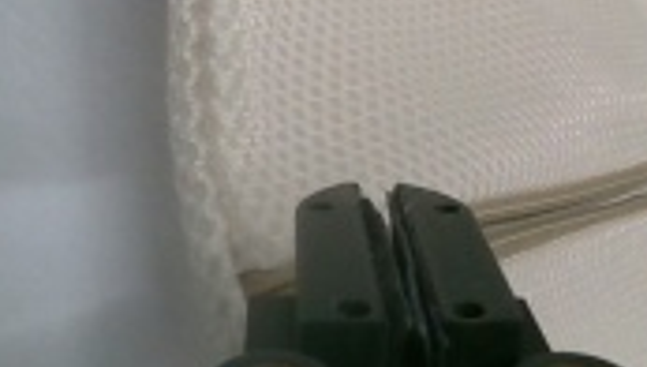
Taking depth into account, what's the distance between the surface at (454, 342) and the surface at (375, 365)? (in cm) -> It's about 0.8 cm.
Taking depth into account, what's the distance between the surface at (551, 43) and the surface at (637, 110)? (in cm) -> It's about 6.7 cm.
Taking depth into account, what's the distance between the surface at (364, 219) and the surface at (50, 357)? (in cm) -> It's about 5.6 cm.
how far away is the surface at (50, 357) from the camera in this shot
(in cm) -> That's 12.8 cm.
